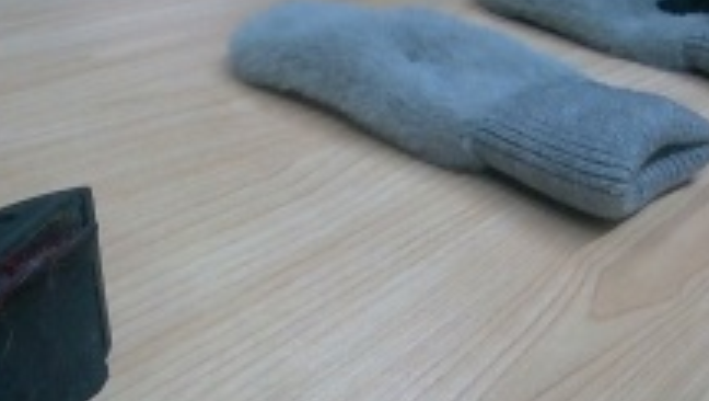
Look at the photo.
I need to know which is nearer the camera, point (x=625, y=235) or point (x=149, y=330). Point (x=149, y=330)
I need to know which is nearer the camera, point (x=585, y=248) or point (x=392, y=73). Point (x=585, y=248)
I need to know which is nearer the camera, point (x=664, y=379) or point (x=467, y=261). Point (x=664, y=379)
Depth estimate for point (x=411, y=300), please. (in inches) 8.5 inches
